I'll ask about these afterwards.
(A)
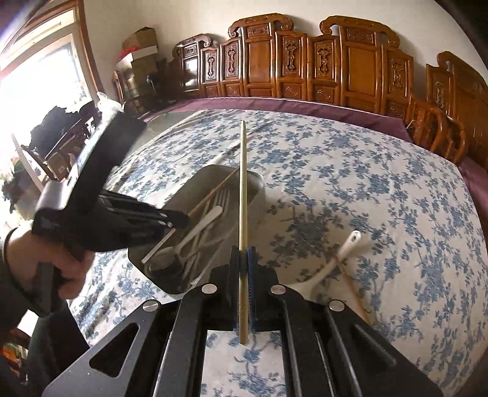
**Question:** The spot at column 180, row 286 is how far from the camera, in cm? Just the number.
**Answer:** 22.6

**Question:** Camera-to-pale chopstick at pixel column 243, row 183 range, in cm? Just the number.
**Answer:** 15.7

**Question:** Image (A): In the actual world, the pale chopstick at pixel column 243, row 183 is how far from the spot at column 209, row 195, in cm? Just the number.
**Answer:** 19.0

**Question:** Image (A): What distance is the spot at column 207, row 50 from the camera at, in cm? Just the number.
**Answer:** 117.4

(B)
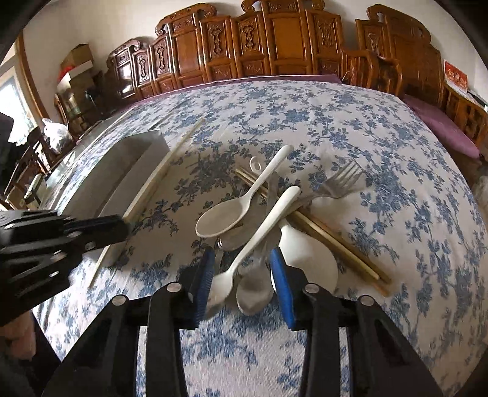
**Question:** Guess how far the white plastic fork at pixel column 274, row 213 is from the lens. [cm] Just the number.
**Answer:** 16.6

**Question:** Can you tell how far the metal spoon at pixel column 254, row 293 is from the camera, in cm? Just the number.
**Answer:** 13.0

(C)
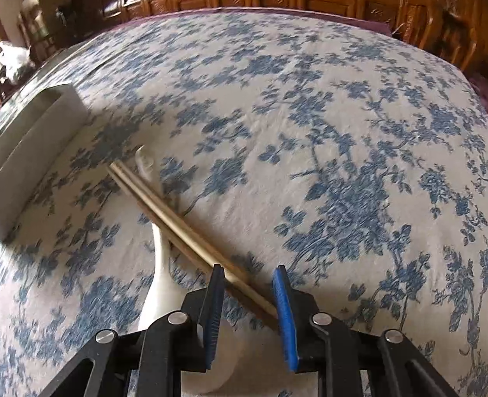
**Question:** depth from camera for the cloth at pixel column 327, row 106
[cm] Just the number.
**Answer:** 21.1

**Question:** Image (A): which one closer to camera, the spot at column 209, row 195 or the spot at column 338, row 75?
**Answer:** spot at column 209, row 195

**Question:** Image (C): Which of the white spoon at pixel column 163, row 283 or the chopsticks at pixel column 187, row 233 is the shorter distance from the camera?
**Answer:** white spoon

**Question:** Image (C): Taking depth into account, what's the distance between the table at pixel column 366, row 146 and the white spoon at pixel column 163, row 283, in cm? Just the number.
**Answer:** 18.2

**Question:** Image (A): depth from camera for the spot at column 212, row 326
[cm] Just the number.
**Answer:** 6.6

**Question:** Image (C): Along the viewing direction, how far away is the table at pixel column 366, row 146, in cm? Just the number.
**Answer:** 18.0

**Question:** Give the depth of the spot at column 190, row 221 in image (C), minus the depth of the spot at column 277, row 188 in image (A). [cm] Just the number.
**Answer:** -17.6

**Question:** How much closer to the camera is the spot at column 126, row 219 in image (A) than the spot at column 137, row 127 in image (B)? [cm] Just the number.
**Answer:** 33.7

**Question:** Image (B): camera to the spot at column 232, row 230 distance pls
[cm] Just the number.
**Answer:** 17.1

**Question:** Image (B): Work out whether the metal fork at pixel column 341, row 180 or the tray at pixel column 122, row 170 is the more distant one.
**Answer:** tray

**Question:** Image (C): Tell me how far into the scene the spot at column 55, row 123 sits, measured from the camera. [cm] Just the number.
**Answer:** 20.3

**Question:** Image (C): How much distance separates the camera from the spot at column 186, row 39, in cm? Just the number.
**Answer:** 36.2

